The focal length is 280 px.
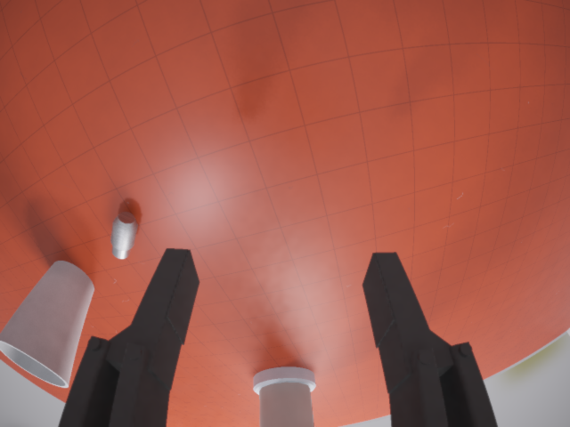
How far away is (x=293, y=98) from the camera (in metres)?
0.146

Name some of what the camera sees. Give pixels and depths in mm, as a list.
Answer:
- plug [123,235]: 170 mm
- cup [50,324]: 153 mm

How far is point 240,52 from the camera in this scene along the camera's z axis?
129 millimetres

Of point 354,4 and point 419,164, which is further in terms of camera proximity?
point 419,164

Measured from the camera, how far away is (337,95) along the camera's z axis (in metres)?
0.146

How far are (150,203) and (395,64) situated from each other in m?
0.181

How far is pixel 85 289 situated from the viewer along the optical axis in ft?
0.684

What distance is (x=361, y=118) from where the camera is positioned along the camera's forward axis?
0.154 m

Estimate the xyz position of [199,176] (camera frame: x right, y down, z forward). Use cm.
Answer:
(-5.4, -2.3, 17.0)

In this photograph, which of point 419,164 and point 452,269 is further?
point 452,269

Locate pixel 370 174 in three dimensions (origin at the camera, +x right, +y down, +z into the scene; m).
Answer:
(0.057, -0.026, 0.176)

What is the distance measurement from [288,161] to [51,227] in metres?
0.213

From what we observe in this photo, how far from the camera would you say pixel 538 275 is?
279 millimetres

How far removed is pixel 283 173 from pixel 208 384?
14.74 inches

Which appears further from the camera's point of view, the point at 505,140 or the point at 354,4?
the point at 505,140

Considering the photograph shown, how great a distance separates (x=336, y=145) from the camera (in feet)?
0.536

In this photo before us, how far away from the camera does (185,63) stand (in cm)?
12.9

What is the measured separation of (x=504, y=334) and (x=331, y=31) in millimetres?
583
